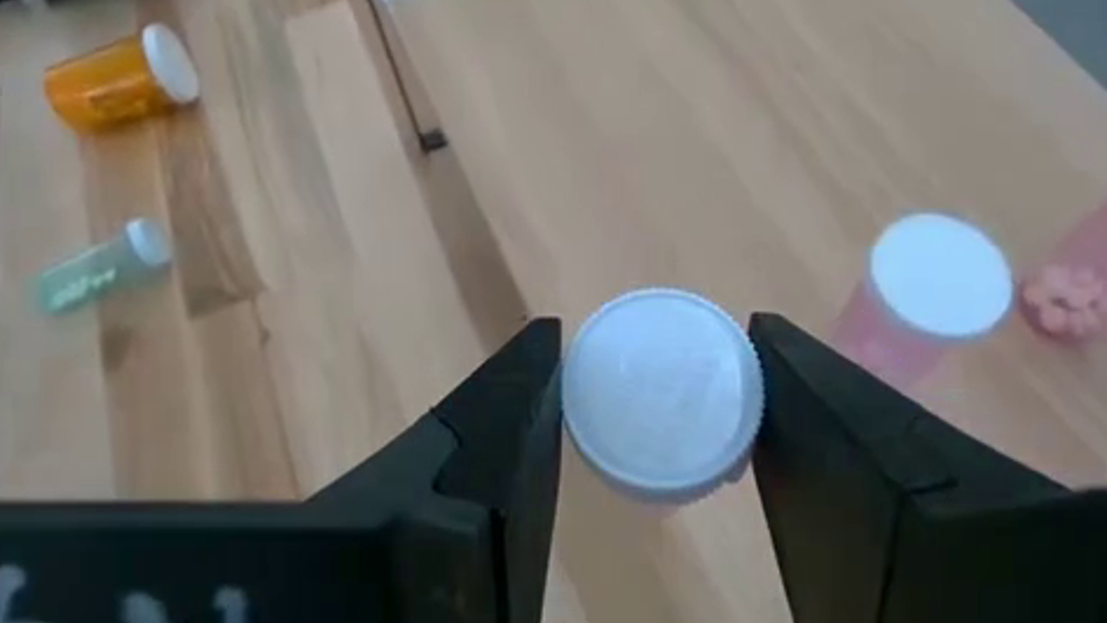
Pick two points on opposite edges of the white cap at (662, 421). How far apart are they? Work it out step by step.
True size ≈ 2.7 cm
Edges: (662, 289), (662, 500)
Size in pixels = 500 − 289 = 211 px
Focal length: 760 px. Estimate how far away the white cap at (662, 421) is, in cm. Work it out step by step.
Depth = focal length × true size / size in pixels = 760 × 2.7 / 211 = 9.7 cm
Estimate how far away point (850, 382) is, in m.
0.082
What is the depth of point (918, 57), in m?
0.248
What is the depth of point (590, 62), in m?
0.255
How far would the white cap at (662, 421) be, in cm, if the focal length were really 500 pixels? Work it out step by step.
Depth = focal length × true size / size in pixels = 500 × 2.7 / 211 = 6.4 cm
